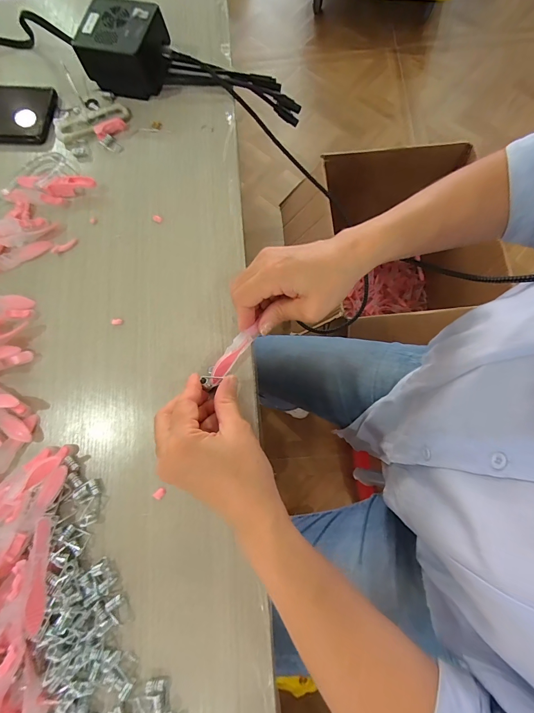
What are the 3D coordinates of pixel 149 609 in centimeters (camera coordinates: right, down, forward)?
(-9.3, 20.2, 26.2)

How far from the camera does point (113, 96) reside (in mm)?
387

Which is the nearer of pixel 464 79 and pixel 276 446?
pixel 276 446

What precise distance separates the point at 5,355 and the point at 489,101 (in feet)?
5.501

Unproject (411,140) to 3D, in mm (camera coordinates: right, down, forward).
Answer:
(550, -817, 1241)

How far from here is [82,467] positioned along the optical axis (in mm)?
291

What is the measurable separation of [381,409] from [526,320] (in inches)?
9.30

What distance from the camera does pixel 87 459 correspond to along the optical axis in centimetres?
29.4

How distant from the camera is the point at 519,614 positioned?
0.165 metres

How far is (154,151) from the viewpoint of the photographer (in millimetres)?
370

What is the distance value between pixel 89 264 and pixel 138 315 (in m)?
0.079

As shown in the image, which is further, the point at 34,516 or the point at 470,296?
the point at 470,296

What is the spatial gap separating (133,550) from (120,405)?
12.2cm

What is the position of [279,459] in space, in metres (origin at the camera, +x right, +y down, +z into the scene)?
(0.040, 0.312, 0.985)

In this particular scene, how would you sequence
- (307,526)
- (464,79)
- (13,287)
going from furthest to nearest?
1. (464,79)
2. (307,526)
3. (13,287)

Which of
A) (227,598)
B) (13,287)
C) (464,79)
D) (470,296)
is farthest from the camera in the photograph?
(464,79)

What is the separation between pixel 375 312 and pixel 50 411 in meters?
0.915

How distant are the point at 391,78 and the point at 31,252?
1560mm

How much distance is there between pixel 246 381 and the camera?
0.997 feet

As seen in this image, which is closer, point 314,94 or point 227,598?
point 227,598

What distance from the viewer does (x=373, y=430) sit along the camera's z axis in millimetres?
457

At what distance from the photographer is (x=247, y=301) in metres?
0.268

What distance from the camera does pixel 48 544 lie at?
26.9 cm
